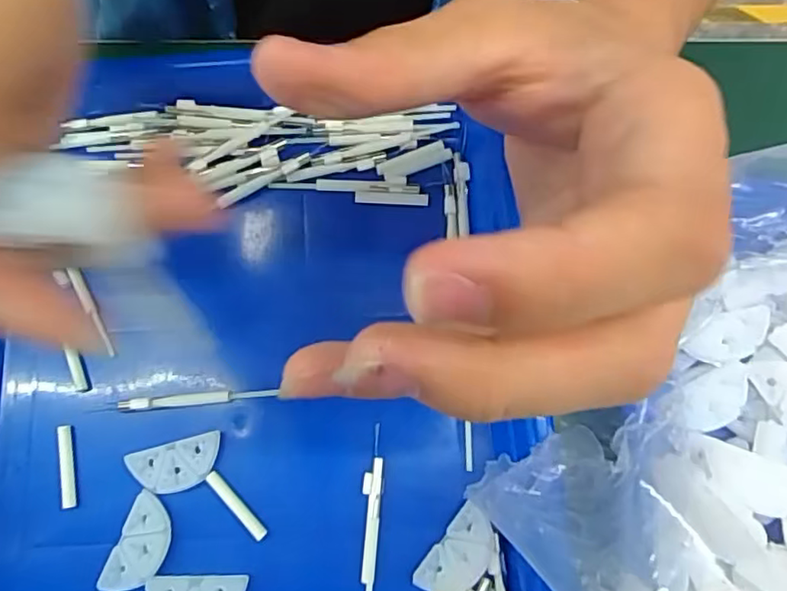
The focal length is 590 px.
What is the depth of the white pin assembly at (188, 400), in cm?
25.4
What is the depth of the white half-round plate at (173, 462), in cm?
24.6
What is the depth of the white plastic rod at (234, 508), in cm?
24.2
